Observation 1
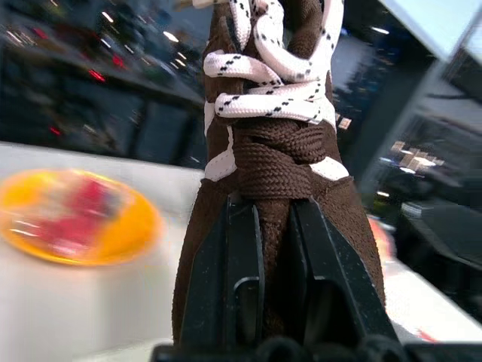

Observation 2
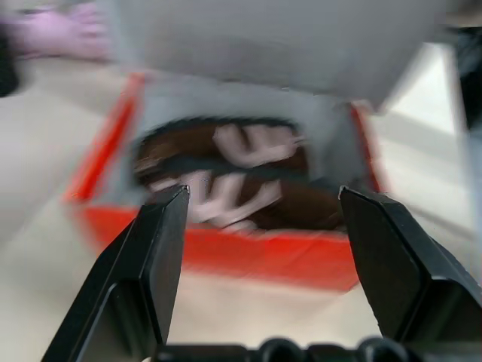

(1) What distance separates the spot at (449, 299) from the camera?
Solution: about 6.0 cm
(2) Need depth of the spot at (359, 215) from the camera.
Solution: about 8.9 cm
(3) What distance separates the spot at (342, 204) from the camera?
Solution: about 10.4 cm
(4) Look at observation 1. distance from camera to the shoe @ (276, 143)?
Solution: about 8.1 cm
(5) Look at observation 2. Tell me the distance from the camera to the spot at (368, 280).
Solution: about 8.1 cm
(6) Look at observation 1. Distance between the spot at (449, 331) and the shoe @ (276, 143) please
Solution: about 72.4 cm
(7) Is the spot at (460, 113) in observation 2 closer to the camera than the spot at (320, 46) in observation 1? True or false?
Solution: false
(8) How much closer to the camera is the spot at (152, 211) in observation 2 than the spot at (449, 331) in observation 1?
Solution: 51.6 cm
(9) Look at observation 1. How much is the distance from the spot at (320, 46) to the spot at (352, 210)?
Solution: about 5.3 cm
